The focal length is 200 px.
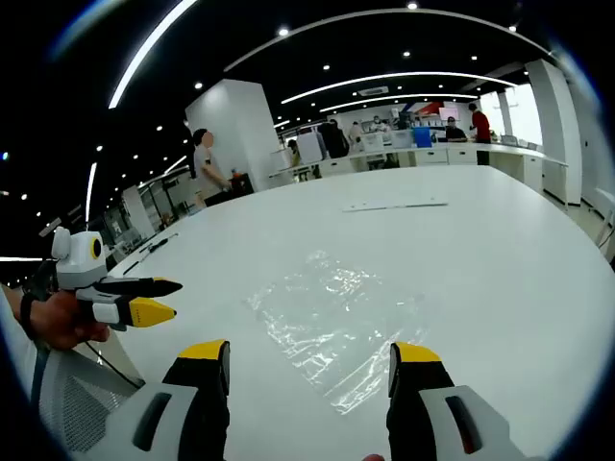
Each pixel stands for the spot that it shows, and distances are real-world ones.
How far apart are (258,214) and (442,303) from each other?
0.720m

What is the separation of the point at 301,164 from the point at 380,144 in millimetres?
1016

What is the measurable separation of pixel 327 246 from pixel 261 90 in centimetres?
331.4

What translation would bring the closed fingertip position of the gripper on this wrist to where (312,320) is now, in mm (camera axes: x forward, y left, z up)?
(116, 6, -43)

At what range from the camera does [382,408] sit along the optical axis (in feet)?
0.396

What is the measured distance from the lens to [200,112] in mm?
2174

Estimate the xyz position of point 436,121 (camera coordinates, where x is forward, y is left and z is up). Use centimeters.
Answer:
(425.0, -375.6, 357.3)

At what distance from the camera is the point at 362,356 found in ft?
0.583

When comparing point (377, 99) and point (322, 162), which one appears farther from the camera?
point (377, 99)

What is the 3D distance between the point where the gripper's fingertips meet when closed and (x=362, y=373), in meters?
0.087

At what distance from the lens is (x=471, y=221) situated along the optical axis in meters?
0.329

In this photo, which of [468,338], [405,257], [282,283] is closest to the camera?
[468,338]

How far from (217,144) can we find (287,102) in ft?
10.060

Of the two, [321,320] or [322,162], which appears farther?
[322,162]

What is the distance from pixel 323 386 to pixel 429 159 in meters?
2.452

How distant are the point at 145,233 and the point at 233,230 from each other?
191.76 inches

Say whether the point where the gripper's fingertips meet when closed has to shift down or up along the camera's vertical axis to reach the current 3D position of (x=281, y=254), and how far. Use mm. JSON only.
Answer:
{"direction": "up", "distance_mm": 32}

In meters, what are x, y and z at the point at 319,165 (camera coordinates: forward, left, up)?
(2.290, -0.129, 0.924)

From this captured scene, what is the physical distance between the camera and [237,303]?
0.311 meters

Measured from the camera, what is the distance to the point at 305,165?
2.370 meters

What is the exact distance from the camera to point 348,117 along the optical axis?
5225 millimetres

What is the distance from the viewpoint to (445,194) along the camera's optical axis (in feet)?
1.609

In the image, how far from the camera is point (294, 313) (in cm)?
26.3

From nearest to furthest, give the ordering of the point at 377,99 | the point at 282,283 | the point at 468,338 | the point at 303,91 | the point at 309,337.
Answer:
the point at 468,338 < the point at 309,337 < the point at 282,283 < the point at 303,91 < the point at 377,99

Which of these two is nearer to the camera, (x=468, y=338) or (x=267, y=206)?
(x=468, y=338)

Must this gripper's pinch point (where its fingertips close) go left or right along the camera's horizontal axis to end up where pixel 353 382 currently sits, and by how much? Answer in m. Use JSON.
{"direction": "right", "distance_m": 0.031}

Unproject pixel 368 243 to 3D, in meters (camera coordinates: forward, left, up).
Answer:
(0.374, -0.114, -0.001)
